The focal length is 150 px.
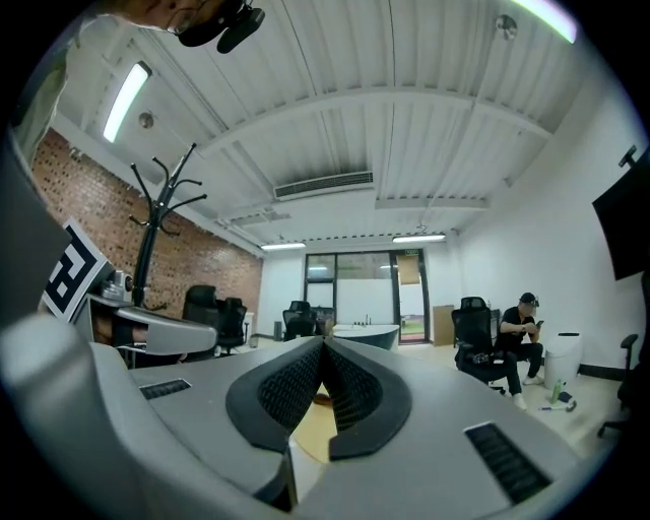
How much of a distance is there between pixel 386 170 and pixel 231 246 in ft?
19.53

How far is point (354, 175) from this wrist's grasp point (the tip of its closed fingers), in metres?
3.36

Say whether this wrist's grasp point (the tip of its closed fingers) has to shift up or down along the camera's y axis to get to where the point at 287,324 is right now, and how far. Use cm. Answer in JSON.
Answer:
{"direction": "down", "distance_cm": 147.2}

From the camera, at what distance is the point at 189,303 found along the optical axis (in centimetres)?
169.0

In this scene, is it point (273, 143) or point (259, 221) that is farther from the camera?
point (259, 221)

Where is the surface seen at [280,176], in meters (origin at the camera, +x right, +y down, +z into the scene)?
(-0.964, -1.997, 3.427)

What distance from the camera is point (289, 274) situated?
24.179ft

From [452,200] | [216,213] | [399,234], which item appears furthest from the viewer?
[399,234]

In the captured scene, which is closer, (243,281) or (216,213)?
(216,213)

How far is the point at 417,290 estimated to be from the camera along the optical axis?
603.0 centimetres

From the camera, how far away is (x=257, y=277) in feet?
23.97

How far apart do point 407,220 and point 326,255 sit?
3966mm

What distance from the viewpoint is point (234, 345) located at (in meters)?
3.20

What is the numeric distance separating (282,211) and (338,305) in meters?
4.69

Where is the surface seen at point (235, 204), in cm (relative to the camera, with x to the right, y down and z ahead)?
(-268.2, -169.5, 435.2)

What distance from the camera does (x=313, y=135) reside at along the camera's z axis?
2.45m

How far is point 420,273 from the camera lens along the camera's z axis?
618.5 cm

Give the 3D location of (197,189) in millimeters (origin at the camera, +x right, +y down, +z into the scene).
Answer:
(-3513, -1978, 3507)

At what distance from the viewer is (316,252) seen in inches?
299.33

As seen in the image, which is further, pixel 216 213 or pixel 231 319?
pixel 216 213

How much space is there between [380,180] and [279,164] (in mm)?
2436

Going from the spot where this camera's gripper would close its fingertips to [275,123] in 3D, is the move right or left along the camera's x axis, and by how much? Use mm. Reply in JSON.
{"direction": "left", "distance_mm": 700}

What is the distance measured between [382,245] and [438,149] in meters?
4.78

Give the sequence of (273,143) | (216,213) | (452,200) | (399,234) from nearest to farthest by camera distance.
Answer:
(273,143) → (452,200) → (216,213) → (399,234)

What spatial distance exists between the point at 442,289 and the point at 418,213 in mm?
3373

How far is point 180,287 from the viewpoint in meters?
3.53

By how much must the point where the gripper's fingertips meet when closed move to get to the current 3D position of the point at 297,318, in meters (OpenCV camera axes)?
(-0.529, 1.304, 3.248)
